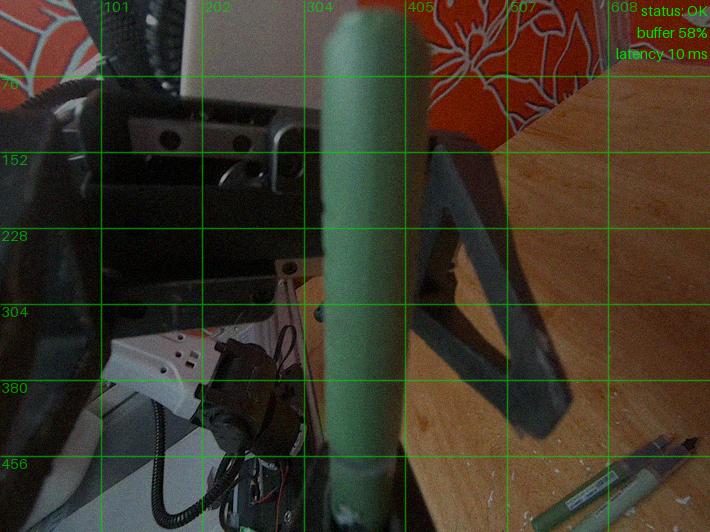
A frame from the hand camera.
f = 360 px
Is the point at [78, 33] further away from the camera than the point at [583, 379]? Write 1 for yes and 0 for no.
1
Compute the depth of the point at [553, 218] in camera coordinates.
483 mm
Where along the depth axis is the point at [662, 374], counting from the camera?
309 mm
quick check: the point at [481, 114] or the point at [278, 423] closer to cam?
The point at [278, 423]
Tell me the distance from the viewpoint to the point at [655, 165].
451 mm
